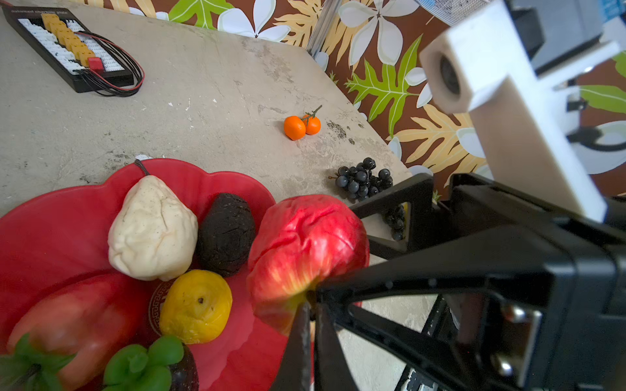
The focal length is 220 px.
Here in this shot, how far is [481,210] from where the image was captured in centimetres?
10.1

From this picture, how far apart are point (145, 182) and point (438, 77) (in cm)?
22.9

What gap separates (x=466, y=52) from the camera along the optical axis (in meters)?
0.08

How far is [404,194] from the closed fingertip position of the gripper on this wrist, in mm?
98

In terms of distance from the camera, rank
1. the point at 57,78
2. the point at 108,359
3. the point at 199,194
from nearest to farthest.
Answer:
the point at 108,359 < the point at 199,194 < the point at 57,78

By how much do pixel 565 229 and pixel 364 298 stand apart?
2.96 inches

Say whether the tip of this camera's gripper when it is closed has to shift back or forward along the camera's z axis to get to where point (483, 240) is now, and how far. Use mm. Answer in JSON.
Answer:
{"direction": "back", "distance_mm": 17}

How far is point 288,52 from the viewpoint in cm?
64.6

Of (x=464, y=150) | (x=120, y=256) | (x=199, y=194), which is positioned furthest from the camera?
(x=464, y=150)

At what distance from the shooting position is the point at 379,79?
0.67 metres

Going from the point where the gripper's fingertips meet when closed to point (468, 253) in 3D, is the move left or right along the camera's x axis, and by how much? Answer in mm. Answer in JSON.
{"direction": "right", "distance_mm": 55}

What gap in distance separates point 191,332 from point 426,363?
0.546ft

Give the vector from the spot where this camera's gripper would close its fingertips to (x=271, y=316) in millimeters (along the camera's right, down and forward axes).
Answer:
(-19, 5, 11)

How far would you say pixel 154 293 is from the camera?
200mm

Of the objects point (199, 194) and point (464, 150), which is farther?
point (464, 150)

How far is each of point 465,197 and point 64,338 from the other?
0.785 ft

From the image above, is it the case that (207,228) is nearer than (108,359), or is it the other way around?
(108,359)

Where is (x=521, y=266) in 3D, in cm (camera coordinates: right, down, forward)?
(6.1, 2.0, 6.4)

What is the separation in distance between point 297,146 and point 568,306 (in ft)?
1.29

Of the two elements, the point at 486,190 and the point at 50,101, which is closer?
the point at 486,190

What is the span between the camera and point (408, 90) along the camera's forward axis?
0.62 m

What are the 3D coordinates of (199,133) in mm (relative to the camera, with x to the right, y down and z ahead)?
(-171, -85, 333)

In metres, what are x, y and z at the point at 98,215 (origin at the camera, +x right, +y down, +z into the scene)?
(-0.183, 0.018, 0.189)

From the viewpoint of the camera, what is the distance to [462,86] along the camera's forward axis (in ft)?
0.28

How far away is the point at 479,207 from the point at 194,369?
8.19 inches

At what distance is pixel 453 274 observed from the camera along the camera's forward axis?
2.88 inches

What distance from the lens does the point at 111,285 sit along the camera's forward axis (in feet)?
0.54
